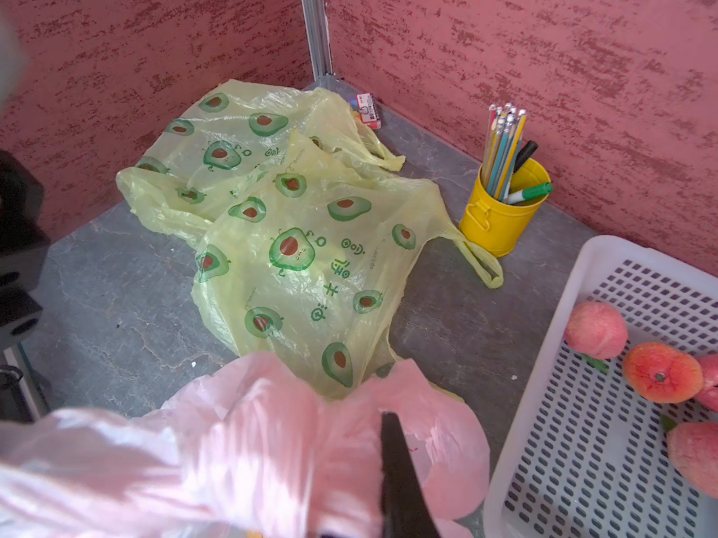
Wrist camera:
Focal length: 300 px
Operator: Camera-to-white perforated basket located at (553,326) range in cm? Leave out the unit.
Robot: 30.8
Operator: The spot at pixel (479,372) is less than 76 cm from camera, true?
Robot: Yep.
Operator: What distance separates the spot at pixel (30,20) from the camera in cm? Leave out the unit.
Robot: 40.1
